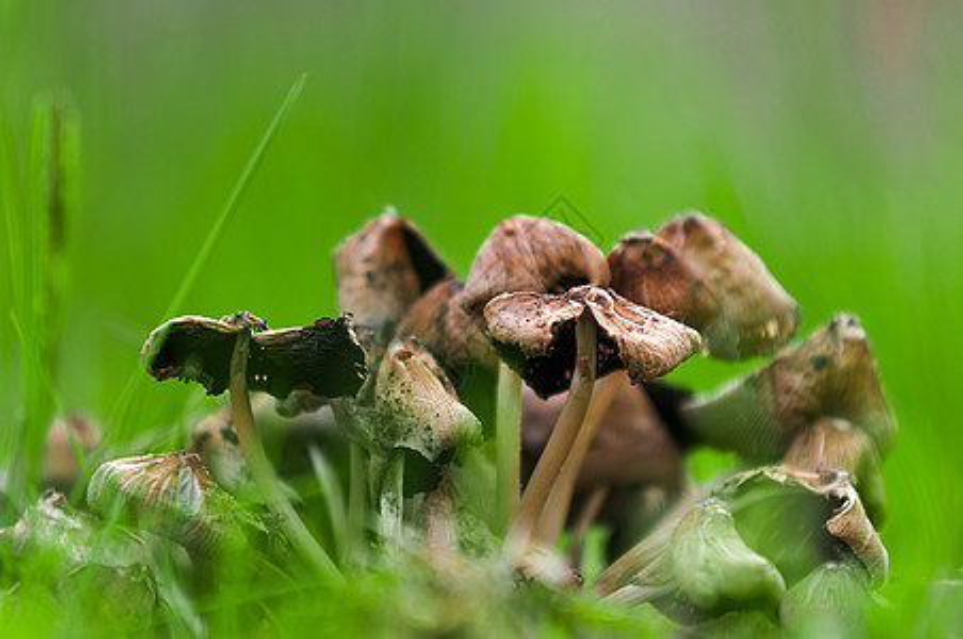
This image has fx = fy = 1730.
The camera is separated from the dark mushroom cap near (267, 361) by 198 millimeters.
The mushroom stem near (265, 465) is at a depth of 200 millimeters.
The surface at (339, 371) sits 195 millimeters from the camera.
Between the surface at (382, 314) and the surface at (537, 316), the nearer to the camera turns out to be the surface at (537, 316).
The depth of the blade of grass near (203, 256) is 210 millimeters.
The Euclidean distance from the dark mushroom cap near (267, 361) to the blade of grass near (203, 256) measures 20 millimeters.
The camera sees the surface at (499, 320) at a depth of 192 millimeters.
